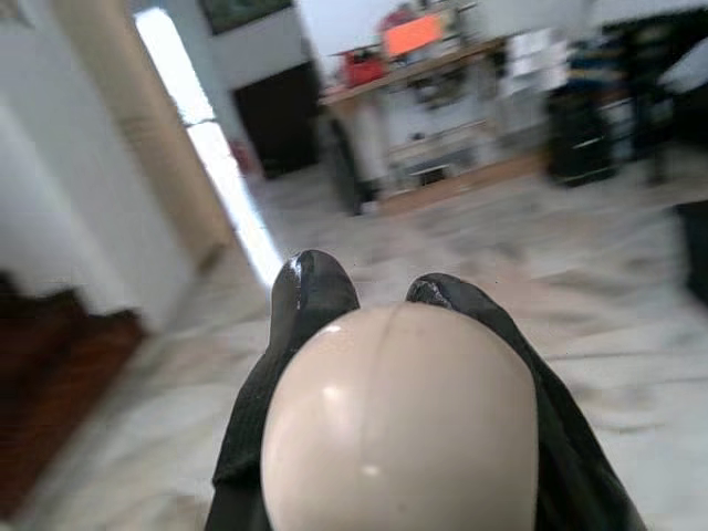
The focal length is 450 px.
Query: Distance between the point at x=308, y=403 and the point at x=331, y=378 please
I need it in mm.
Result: about 5 mm
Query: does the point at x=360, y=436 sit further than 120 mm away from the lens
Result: no
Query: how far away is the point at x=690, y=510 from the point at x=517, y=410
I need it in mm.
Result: about 1015 mm
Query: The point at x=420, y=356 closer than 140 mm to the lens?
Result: yes
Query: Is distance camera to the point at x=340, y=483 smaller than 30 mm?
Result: no
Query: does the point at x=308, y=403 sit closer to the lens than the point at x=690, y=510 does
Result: yes
